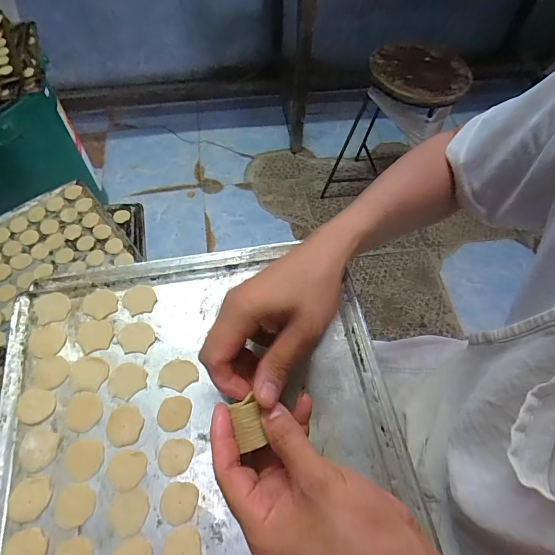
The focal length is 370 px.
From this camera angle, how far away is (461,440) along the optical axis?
1.121 ft

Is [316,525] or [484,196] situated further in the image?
[484,196]

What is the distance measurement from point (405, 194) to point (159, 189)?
133.1 centimetres

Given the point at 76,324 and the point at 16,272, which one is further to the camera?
the point at 16,272

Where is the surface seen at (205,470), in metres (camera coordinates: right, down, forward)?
(-0.061, 0.165, 0.314)

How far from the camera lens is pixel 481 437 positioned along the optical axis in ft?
1.06

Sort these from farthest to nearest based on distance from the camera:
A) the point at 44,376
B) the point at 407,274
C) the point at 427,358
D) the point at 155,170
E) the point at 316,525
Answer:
1. the point at 155,170
2. the point at 407,274
3. the point at 427,358
4. the point at 44,376
5. the point at 316,525

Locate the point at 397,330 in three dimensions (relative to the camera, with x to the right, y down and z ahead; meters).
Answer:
(0.398, 0.178, 1.226)

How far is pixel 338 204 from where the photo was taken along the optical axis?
150.7 cm

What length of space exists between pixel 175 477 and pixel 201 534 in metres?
0.05

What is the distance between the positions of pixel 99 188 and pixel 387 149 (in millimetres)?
1215

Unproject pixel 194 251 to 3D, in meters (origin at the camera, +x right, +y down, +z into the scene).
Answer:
(-0.320, -0.102, 1.428)

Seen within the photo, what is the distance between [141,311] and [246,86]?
171.4 centimetres

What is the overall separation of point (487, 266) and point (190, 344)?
1.31 metres

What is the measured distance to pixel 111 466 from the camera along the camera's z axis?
30.9 centimetres

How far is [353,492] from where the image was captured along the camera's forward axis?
0.22 metres

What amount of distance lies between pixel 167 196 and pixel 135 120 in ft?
1.62

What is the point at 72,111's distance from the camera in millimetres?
1592

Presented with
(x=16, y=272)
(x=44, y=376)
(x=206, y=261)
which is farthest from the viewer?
(x=16, y=272)

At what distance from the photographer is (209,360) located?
268 mm

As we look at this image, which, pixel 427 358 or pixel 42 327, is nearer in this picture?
pixel 42 327

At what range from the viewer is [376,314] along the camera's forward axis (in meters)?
1.25

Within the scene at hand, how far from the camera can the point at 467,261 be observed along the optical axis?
4.476ft
